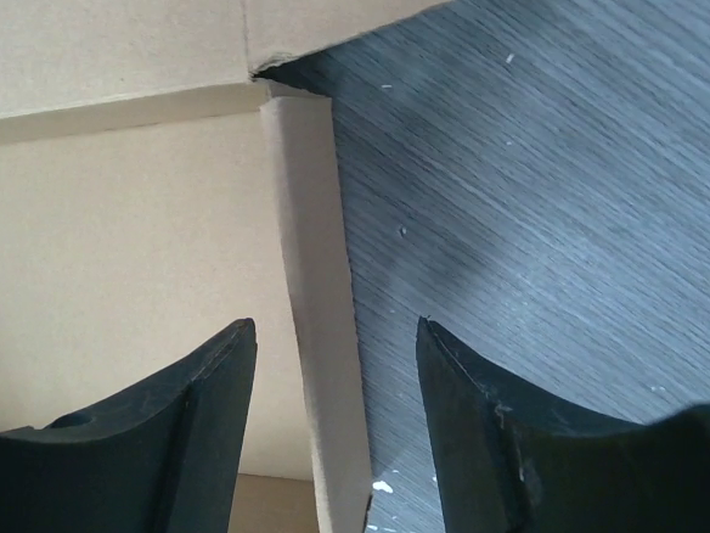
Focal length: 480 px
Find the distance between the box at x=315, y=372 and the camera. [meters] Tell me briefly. That's 0.150 m.
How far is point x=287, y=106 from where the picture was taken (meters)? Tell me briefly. Approximately 0.130 m.
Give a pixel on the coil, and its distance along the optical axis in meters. There isn't a coil in this view.
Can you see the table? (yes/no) Yes.
